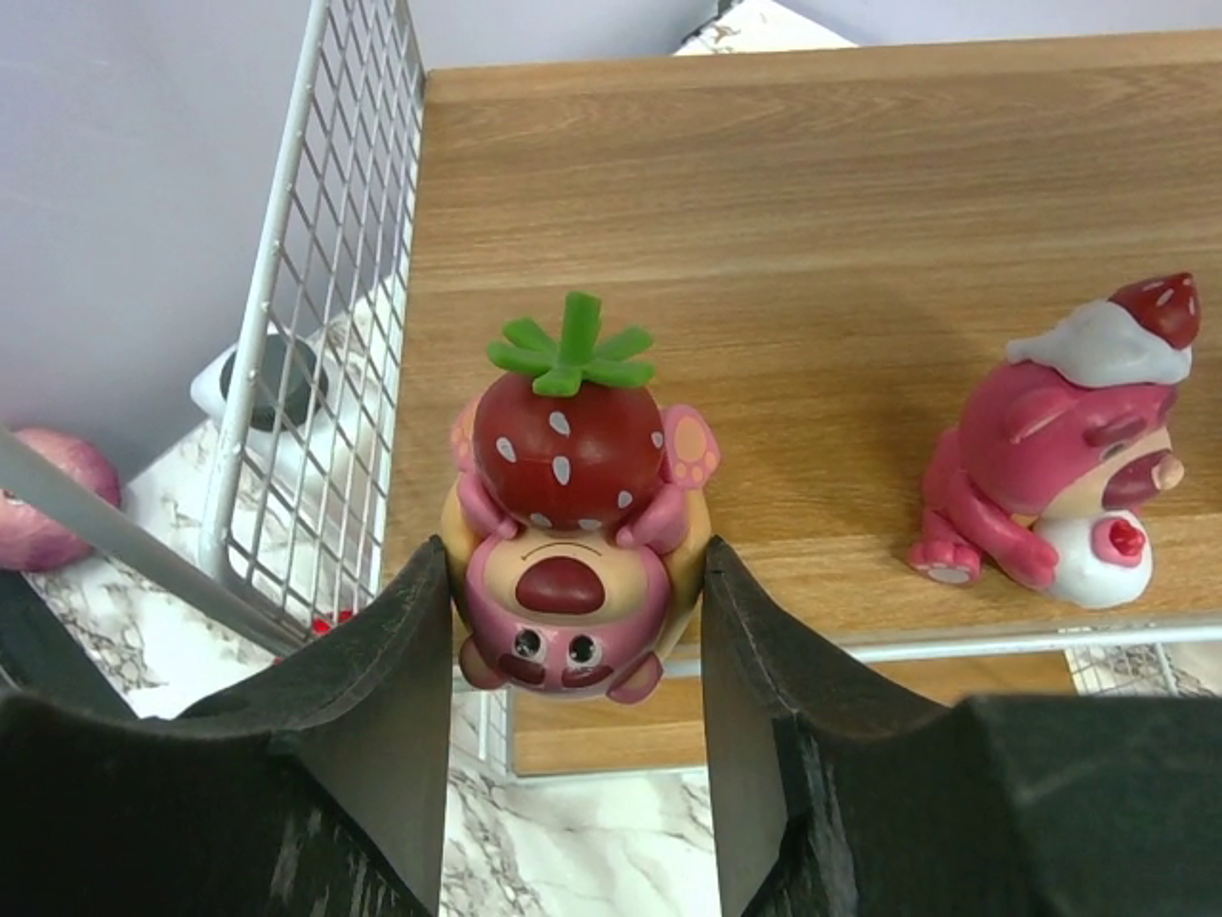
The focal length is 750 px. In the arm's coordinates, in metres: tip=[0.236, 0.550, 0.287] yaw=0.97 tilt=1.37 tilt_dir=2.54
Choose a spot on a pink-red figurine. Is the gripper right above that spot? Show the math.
Pink-red figurine: pixel (575, 516)
Spot straight below the gripper: (585, 561)
Offset right in the image ~ 0.000 m
Offset up in the image ~ -0.005 m, ignoring height (the point only appears above the landing spot because of the viewpoint)
Image right, in the arm's axes = (cos(yaw), sin(yaw)) = (cos(0.97), sin(0.97)) = (0.565, 0.825)
Image up, in the arm's axes = (-sin(yaw), cos(yaw)) = (-0.825, 0.565)
Move = offset right * image right + offset up * image up = 0.000 * (0.565, 0.825) + (-0.005) * (-0.825, 0.565) = (0.004, -0.003) m
Target = tip + move = (0.236, 0.550) + (0.004, -0.003) = (0.240, 0.547) m
Length of the move = sqrt(0.004**2 + (-0.003)**2) = 0.005 m
Lined up (within 0.02 m)? 0.005 < 0.02, so yes
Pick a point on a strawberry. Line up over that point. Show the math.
Strawberry: pixel (566, 430)
Spot straight below the gripper: (585, 561)
Offset right in the image ~ -0.001 m
Offset up in the image ~ 0.003 m
Image right, in the arm's axes = (cos(yaw), sin(yaw)) = (cos(0.97), sin(0.97)) = (0.565, 0.825)
Image up, in the arm's axes = (-sin(yaw), cos(yaw)) = (-0.825, 0.565)
Move = offset right * image right + offset up * image up = -0.001 * (0.565, 0.825) + 0.003 * (-0.825, 0.565) = (-0.003, 0.001) m
Target = tip + move = (0.236, 0.550) + (-0.003, 0.001) = (0.233, 0.551) m
Length of the move = sqrt((-0.003)**2 + 0.001**2) = 0.003 m
Lined up to begin with (within 0.02 m)? 0.003 < 0.02, so yes
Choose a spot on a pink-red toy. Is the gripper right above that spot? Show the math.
Pink-red toy: pixel (1054, 457)
Spot straight below the gripper: (585, 561)
Offset right in the image ~ 0.078 m
Offset up in the image ~ 0.003 m
Image right, in the arm's axes = (cos(yaw), sin(yaw)) = (cos(0.97), sin(0.97)) = (0.565, 0.825)
Image up, in the arm's axes = (-sin(yaw), cos(yaw)) = (-0.825, 0.565)
Move = offset right * image right + offset up * image up = 0.078 * (0.565, 0.825) + 0.003 * (-0.825, 0.565) = (0.042, 0.066) m
Target = tip + move = (0.236, 0.550) + (0.042, 0.066) = (0.278, 0.616) m
Length of the move = sqrt(0.042**2 + 0.066**2) = 0.078 m
Lined up (within 0.02 m)? 0.078 >= 0.02, so no
